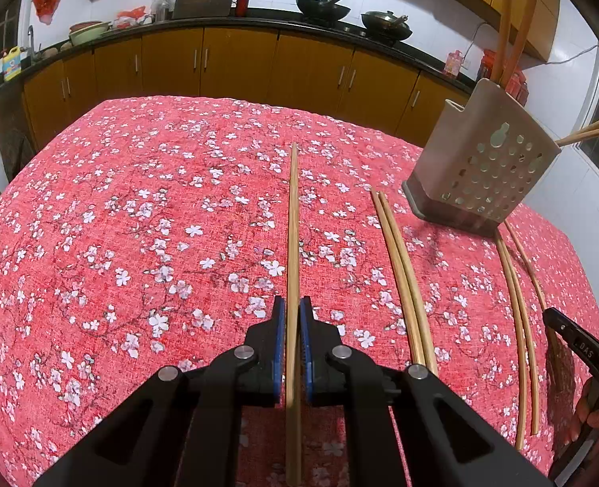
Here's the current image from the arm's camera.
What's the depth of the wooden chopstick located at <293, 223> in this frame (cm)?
16.8
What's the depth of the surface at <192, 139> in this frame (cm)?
21.6
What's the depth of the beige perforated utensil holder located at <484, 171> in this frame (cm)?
16.4
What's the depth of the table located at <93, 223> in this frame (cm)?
13.1
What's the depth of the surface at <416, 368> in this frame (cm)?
6.4
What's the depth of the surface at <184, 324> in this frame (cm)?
11.1
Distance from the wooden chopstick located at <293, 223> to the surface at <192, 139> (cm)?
14.6
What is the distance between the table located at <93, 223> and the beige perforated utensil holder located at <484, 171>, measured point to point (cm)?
31.7
